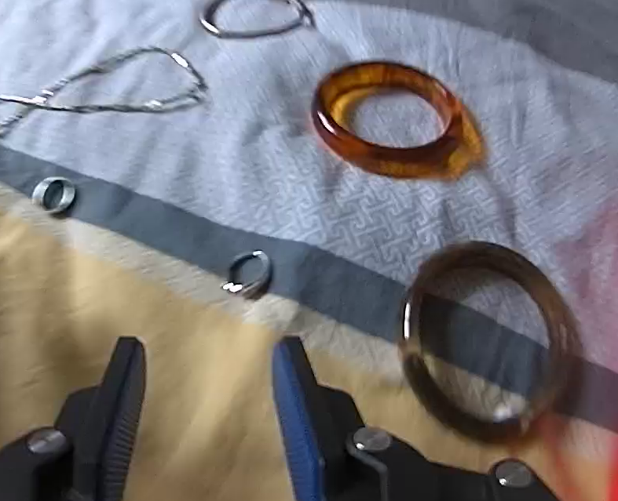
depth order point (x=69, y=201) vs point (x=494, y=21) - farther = point (x=494, y=21)
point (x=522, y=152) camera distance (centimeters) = 22.0
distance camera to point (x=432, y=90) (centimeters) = 23.8
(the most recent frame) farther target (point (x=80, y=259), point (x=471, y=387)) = point (x=80, y=259)
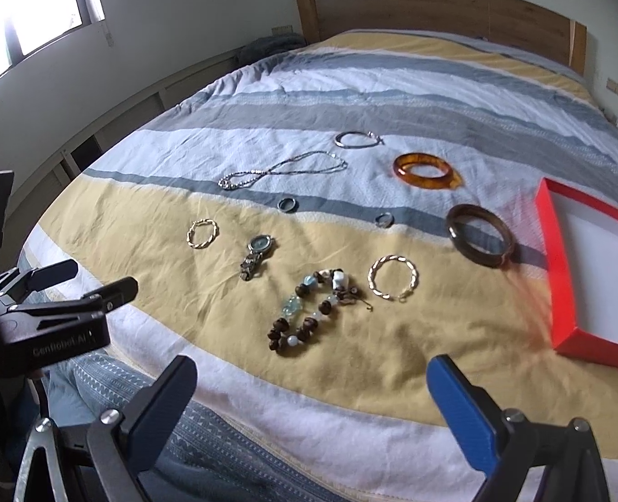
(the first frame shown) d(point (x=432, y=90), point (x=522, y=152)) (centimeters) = 5.6
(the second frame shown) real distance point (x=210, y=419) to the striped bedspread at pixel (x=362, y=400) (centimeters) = 10.1
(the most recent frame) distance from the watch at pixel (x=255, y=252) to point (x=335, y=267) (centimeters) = 7.9
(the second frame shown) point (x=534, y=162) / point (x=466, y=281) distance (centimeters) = 29.9
